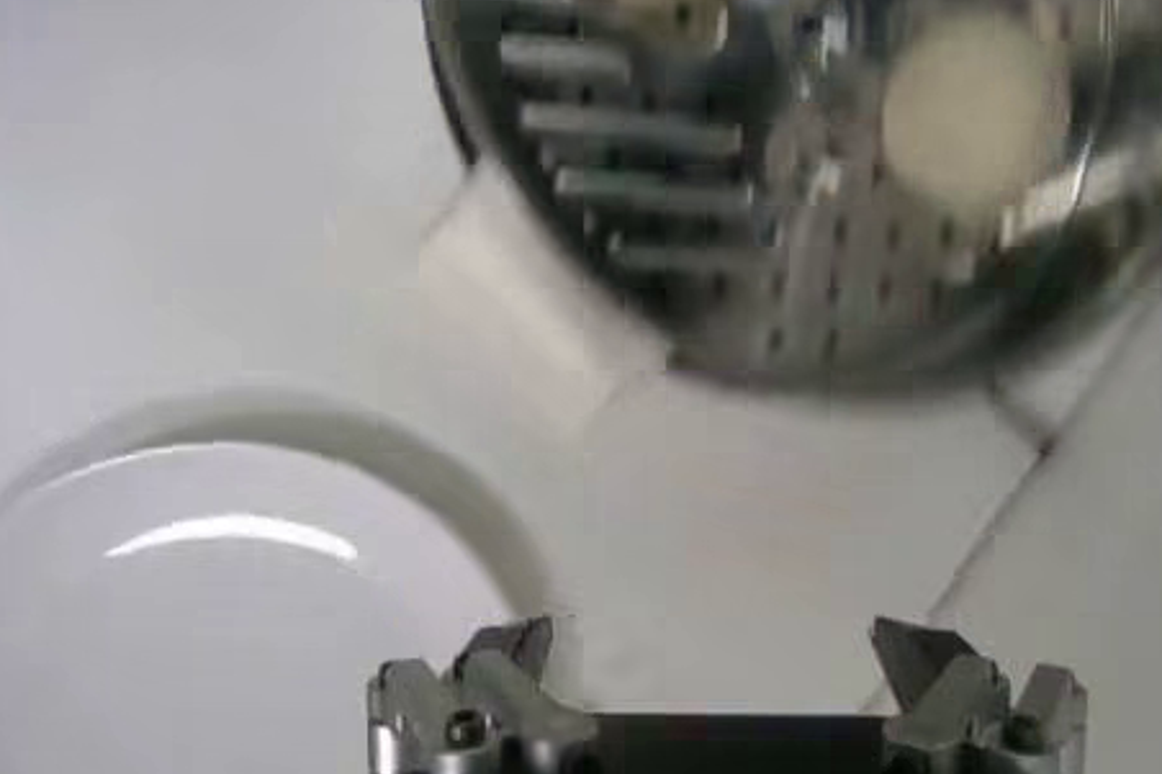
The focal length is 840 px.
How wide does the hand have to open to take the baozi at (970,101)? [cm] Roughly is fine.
Probably around 7 cm.
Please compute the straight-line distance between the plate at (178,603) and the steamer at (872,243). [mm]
Estimated: 389 mm.
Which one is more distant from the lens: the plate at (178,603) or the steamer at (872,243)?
The plate is the more distant one.
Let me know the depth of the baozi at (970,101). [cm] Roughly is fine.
Its depth is about 31 cm.
